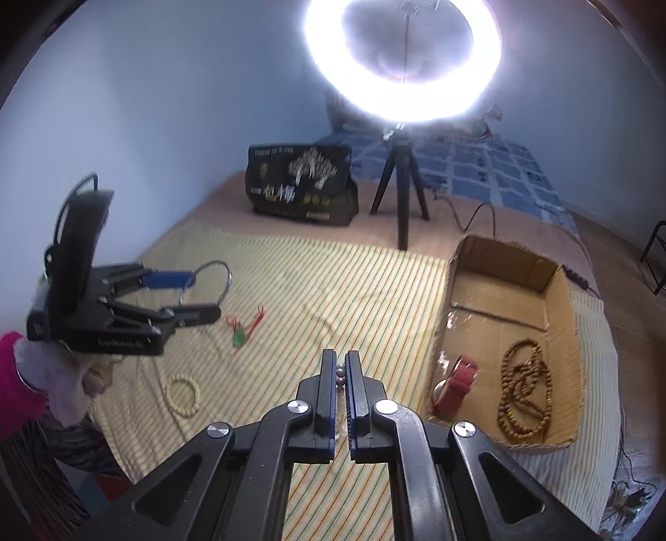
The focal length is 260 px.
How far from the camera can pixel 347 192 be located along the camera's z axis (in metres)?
0.432

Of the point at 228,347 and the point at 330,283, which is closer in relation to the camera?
the point at 228,347

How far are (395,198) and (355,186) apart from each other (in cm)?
13.1

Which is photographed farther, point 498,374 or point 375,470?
point 498,374

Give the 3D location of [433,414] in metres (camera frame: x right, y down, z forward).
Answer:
(0.093, 0.118, 0.207)

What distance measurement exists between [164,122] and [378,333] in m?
0.675

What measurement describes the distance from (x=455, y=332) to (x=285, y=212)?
15.30 inches

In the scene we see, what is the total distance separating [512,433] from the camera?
0.185 m

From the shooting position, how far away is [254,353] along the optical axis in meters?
0.302

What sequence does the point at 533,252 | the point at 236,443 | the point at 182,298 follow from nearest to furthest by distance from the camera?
the point at 236,443
the point at 533,252
the point at 182,298

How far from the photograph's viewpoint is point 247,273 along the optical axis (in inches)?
15.92

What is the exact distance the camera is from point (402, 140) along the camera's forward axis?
33.7 centimetres

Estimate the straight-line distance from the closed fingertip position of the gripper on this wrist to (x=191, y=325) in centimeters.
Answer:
12.8

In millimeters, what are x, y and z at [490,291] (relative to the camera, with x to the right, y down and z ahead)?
(221, 4, 318)

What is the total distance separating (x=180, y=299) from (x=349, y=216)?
0.340m

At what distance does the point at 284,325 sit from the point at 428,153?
32.56 inches

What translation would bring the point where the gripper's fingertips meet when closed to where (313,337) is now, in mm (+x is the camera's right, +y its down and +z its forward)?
(-27, 23, 182)

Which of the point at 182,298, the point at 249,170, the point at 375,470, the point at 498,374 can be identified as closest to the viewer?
the point at 375,470

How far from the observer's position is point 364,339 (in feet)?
0.991

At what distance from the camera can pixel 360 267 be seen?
386 mm

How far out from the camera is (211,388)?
27.2cm

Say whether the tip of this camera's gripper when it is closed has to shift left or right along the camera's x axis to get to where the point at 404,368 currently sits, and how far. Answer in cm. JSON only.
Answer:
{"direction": "right", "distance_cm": 7.6}

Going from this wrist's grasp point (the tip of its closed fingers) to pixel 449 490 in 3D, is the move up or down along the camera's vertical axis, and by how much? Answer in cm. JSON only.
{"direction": "down", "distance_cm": 1.9}

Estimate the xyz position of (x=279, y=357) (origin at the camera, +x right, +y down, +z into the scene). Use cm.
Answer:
(-6.7, 8.2, 29.5)

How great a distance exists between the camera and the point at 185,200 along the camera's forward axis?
0.587m

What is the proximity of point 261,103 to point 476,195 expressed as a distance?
737 millimetres

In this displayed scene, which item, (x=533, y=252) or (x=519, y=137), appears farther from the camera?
(x=519, y=137)
